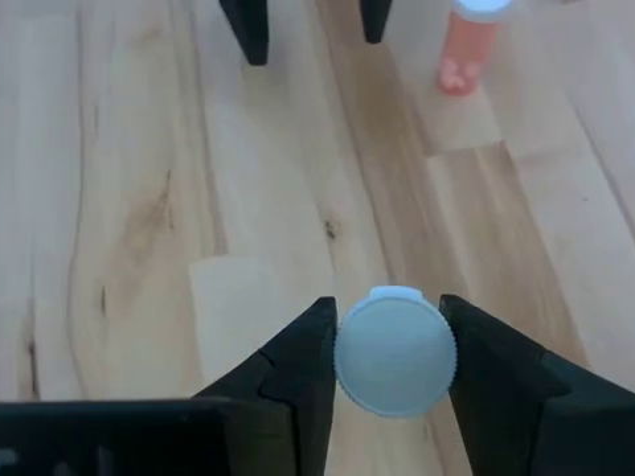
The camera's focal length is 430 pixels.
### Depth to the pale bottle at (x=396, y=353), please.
0.091 metres or so.

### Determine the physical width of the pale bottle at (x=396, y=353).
Somewhere near 0.026 metres.

